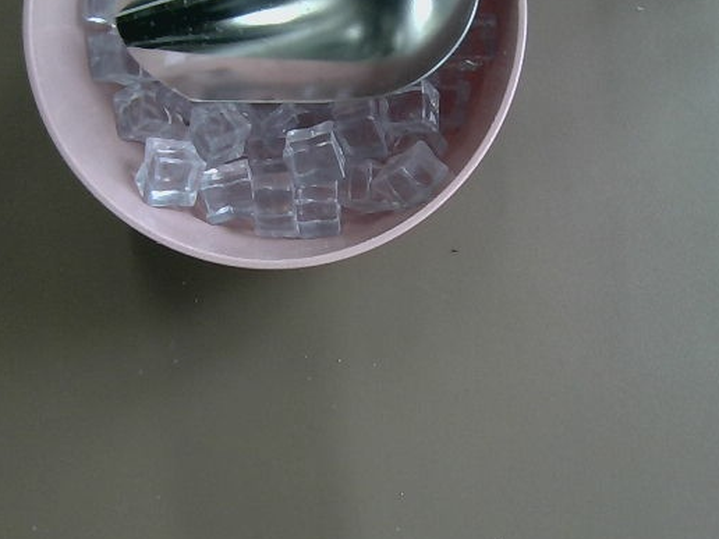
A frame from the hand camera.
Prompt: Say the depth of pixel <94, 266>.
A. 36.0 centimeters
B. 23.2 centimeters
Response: A

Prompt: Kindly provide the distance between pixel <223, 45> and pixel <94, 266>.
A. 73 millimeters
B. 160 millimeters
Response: B

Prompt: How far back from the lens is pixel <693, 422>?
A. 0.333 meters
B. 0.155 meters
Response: A

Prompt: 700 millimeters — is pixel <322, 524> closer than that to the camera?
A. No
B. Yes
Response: B

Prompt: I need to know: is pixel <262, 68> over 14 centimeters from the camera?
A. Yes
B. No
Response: A

